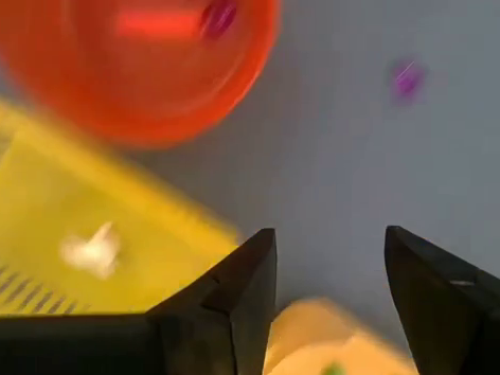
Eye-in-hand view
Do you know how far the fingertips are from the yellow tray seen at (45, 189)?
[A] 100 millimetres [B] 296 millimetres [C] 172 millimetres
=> C
